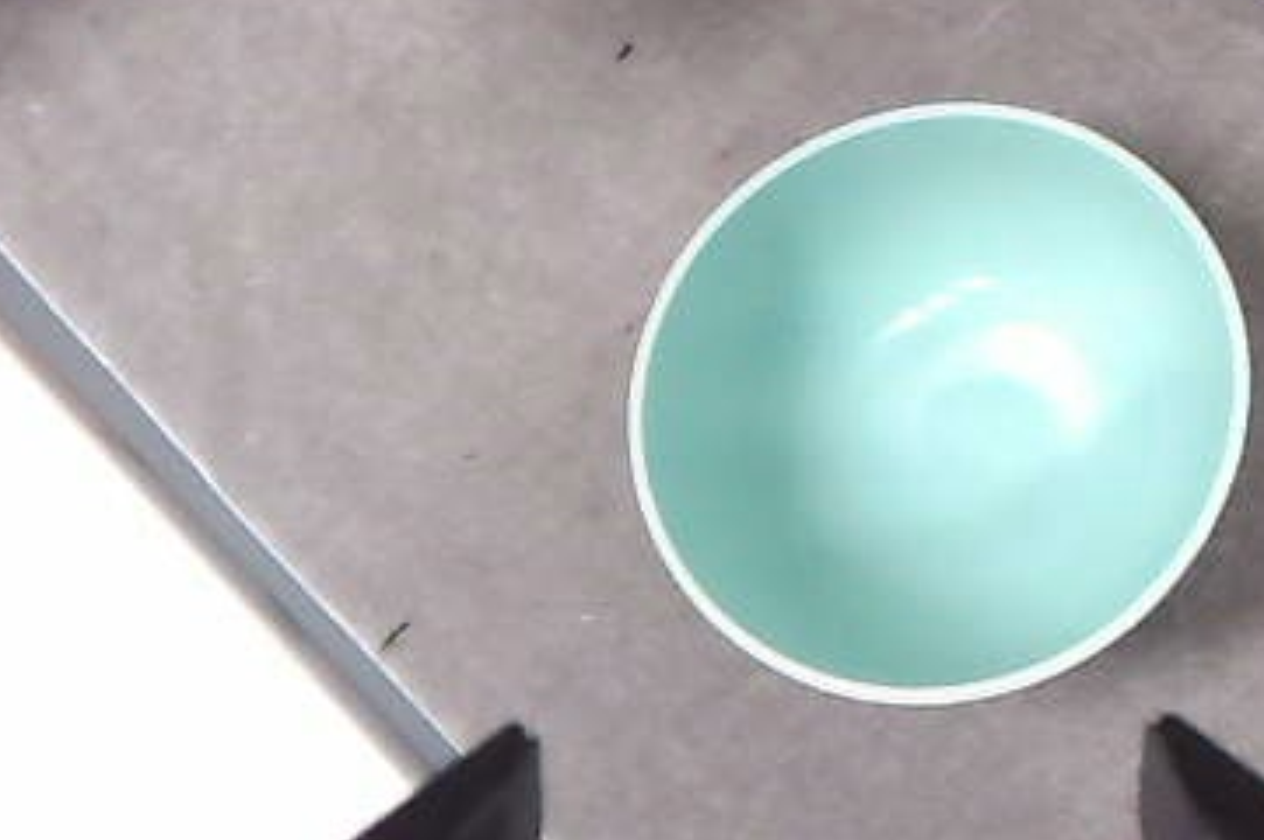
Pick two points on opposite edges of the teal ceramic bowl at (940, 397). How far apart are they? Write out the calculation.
True size ≈ 12.2 cm
Edge pixels: (632, 402), (1248, 402)
Size in pixels = 1248 - 632 = 616 px
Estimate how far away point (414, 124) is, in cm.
42.3
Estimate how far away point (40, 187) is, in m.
0.452
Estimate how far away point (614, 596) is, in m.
0.366
